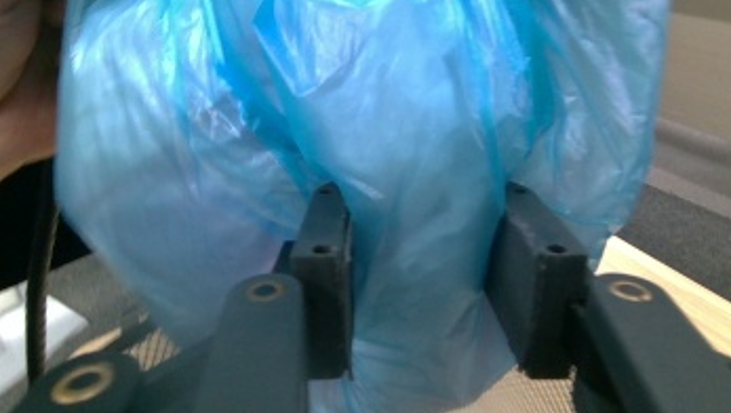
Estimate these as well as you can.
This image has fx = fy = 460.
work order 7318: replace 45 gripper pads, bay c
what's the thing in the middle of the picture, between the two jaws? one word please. bag
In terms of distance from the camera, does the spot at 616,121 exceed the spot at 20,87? no
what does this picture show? a thin, see-through blue plastic bag is held between the dark jaws of a gripper.
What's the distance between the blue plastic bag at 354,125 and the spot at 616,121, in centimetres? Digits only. 6.3
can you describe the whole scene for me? a dark two-jaw gripper reaches in from the bottom and closes around some crinkly, shiny plastic that fills most of the view. part of a person's hand shows at the upper left, with a dark cord hanging below it. behind are some grey surfaces and a light wood-coloured piece on the right.
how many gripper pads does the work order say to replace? 45 gripper pads
